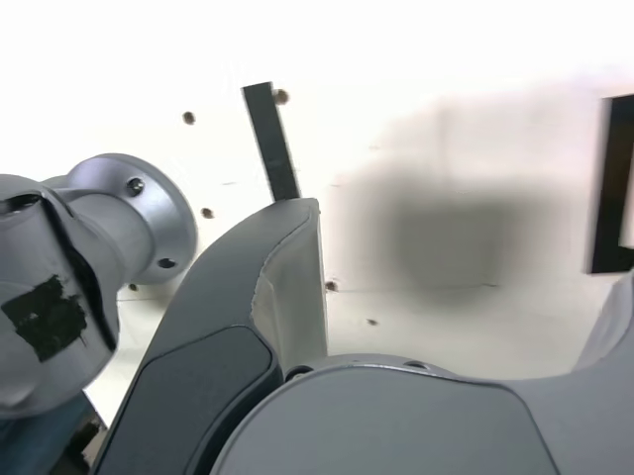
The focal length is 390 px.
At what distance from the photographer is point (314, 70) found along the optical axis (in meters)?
0.217

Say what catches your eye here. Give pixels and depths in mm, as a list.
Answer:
- black strip (272,147): 244 mm

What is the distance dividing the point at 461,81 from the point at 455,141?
0.104 feet

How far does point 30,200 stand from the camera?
0.190m

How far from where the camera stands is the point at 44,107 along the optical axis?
0.266 meters

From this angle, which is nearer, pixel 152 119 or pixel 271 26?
pixel 271 26

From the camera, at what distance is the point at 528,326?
264 mm

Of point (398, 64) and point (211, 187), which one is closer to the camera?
point (398, 64)

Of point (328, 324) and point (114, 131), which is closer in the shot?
point (114, 131)

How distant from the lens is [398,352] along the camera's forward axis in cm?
30.0

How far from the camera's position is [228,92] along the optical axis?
23.4cm

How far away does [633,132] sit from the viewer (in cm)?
19.8

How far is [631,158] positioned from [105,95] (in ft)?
1.030

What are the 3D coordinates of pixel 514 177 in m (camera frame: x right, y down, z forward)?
(0.115, -0.035, 0.221)

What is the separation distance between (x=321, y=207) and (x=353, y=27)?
0.107 m

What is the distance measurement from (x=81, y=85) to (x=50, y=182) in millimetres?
77

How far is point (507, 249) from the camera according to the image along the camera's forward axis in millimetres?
242

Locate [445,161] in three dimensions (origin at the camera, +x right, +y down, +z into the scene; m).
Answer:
(0.077, -0.045, 0.225)
